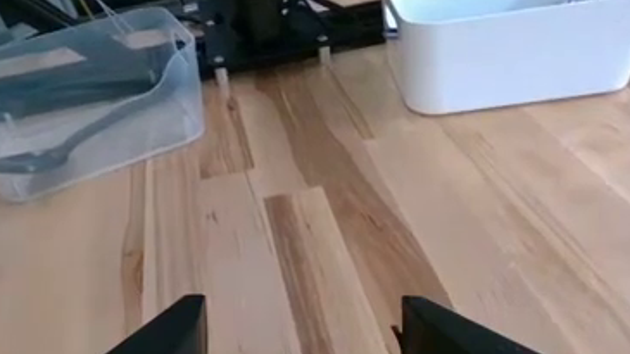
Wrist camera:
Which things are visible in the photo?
A translucent plastic container holding a dark utensil, a white bin, black equipment and two dark gripper fingers are visible around a wooden surface.
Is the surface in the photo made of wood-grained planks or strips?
Yes, the surface shows wood-grained strips.
Which is the closer of the two, the point at (x=68, y=151) or pixel (x=385, y=227)? Format: JSON
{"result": "pixel (x=385, y=227)"}
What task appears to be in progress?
Possibly moving items between containers.
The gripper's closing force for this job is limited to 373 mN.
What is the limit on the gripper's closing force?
373 mN.
Estimate the camera's range to pixel (x=501, y=209). (Unit: cm) A rough figure will do. Format: JSON
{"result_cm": 38}
